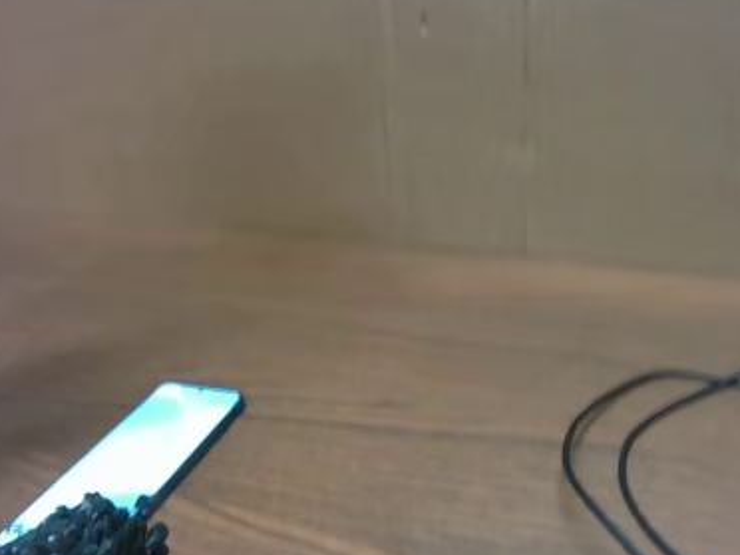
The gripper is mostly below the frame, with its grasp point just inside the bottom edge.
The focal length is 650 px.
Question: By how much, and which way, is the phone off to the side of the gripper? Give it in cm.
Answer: left 20.9 cm

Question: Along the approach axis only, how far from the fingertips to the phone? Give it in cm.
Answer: 26.7 cm

